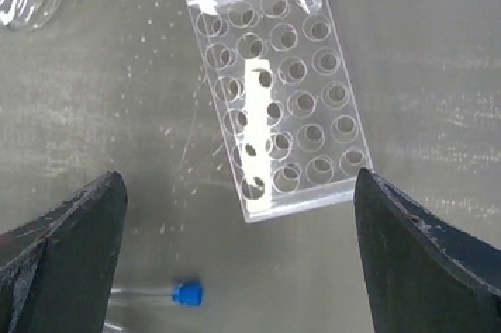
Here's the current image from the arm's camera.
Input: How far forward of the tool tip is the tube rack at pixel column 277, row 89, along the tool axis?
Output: Approximately 142 mm.
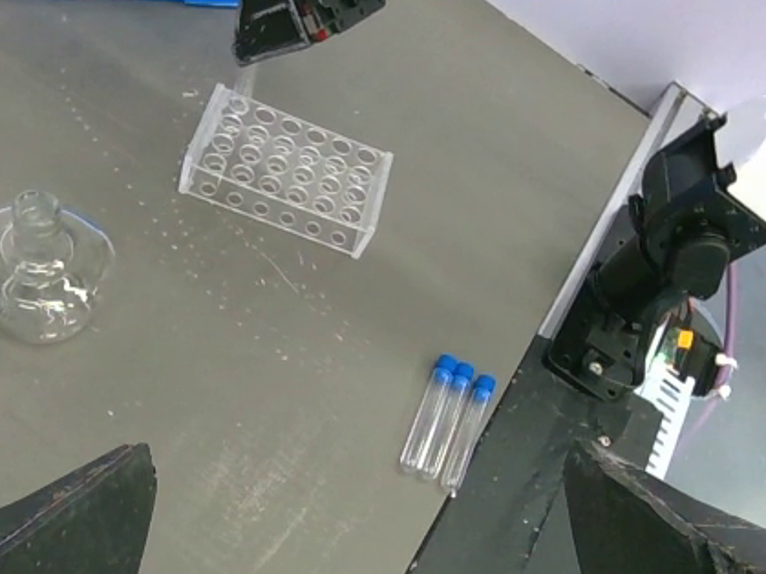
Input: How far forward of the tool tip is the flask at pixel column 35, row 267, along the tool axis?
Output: Approximately 189 mm.
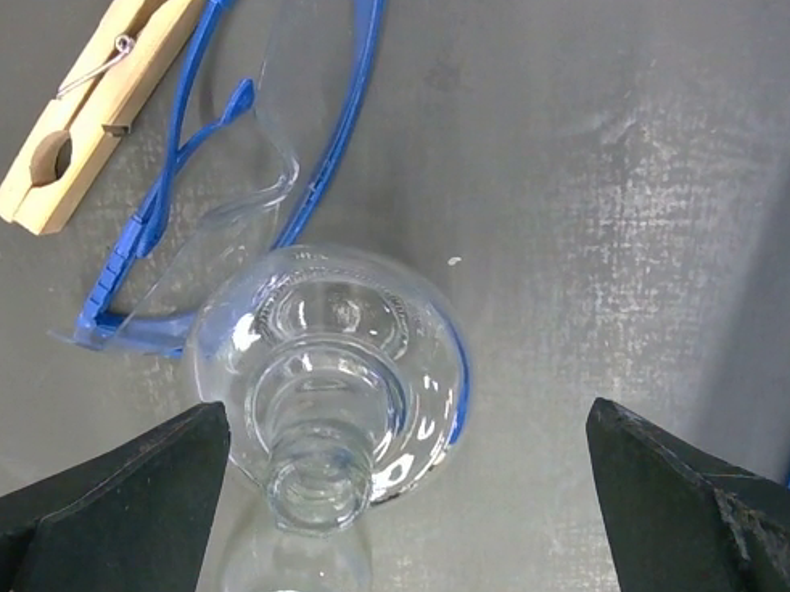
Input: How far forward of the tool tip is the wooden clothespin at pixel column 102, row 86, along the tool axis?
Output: Approximately 76 mm.
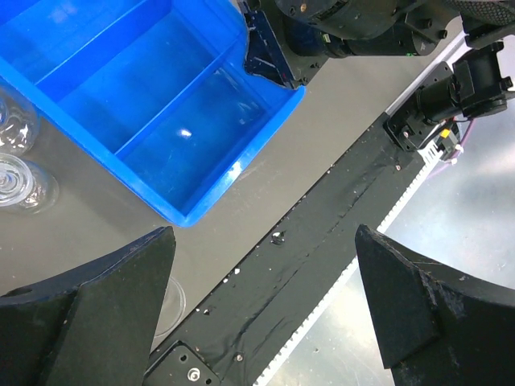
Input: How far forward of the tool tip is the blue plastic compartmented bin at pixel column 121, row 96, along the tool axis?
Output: Approximately 218 mm.
